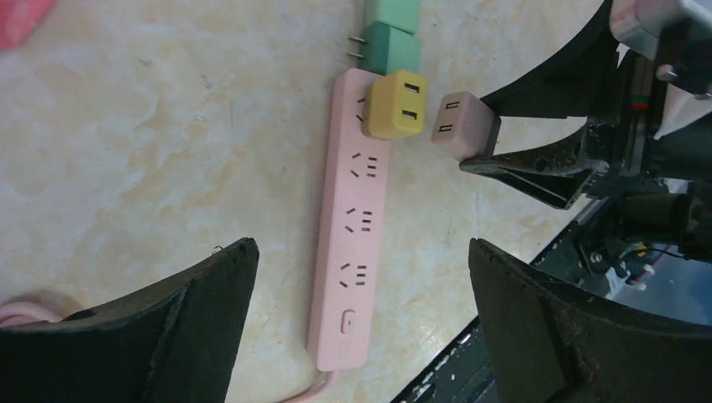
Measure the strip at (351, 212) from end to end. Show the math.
Real span ≈ 22.9 cm
Edges: (335, 371), (366, 71)
Span in pixels = sqrt((366 - 335)^2 + (371 - 71)^2) = 302 px
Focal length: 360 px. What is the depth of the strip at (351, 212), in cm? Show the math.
Distance from the camera = focal length * real span / span in pixels = 360 * 22.9 / 302 = 27.3 cm
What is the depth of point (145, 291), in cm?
9.2
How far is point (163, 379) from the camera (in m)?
0.080
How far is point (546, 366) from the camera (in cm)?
8.6
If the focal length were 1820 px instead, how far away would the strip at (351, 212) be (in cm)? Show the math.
Distance from the camera = focal length * real span / span in pixels = 1820 * 22.9 / 302 = 138.0 cm
